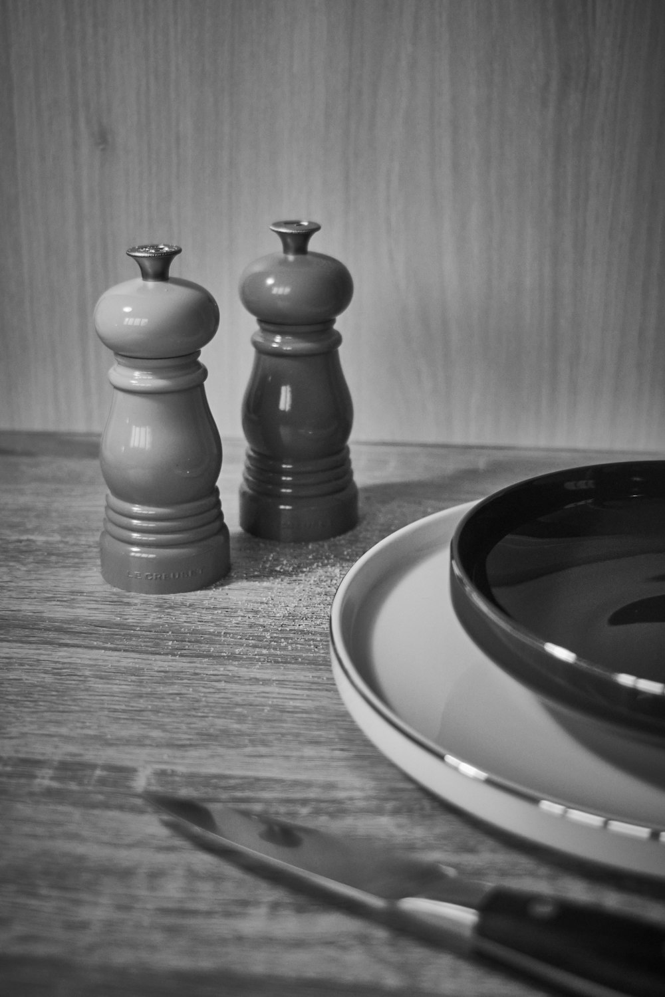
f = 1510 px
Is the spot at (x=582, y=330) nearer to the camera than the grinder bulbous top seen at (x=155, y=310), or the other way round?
The grinder bulbous top seen at (x=155, y=310)
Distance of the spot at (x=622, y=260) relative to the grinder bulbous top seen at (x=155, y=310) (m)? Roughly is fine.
0.25 meters
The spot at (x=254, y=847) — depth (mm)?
389 millimeters
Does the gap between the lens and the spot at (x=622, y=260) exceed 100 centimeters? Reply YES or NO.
NO
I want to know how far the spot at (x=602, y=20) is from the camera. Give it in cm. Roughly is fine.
63 centimeters
